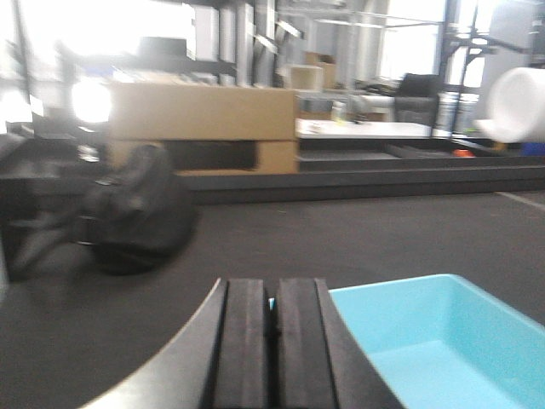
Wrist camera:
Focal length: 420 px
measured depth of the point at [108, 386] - 485 mm
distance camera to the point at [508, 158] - 1400 mm
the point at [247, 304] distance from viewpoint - 99 mm
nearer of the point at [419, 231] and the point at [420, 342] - the point at [420, 342]
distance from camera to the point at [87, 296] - 668 mm
